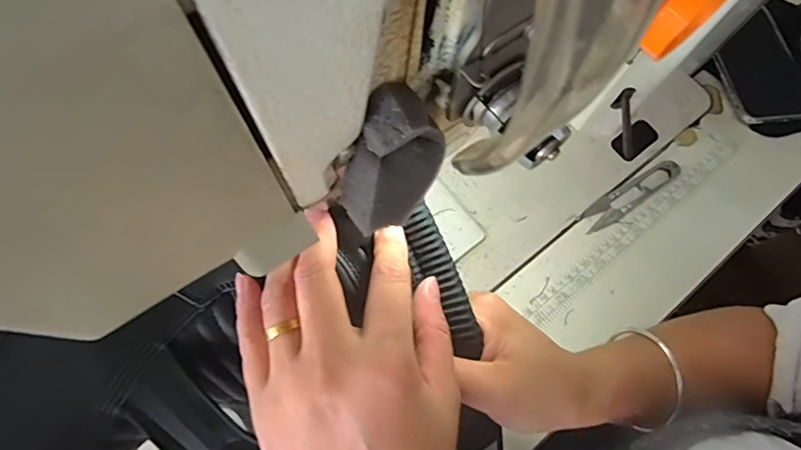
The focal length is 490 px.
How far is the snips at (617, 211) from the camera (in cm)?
48.0
